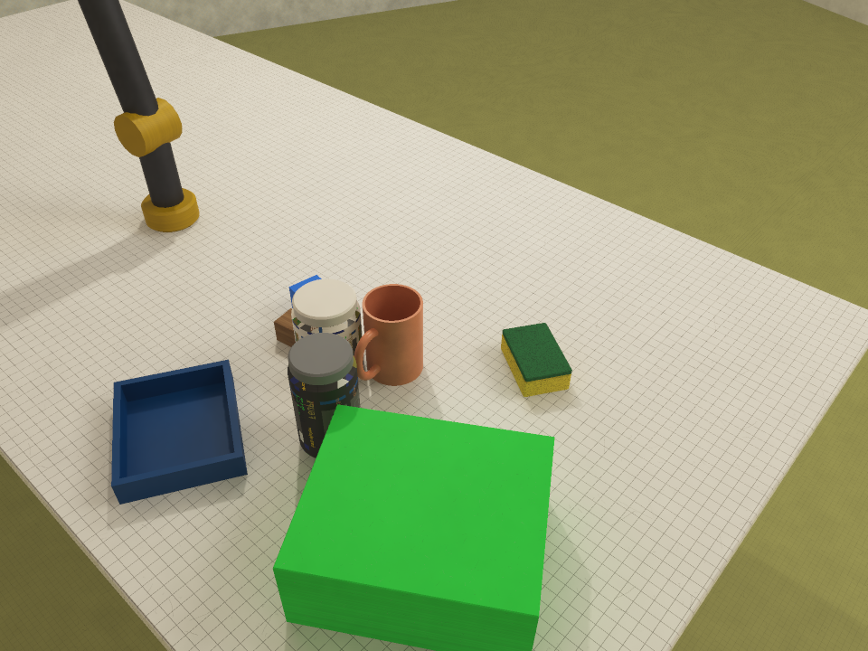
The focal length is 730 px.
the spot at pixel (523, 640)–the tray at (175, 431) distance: 43.6 centimeters.
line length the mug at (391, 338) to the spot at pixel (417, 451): 17.3 centimeters.
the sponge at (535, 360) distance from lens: 84.6 centimeters.
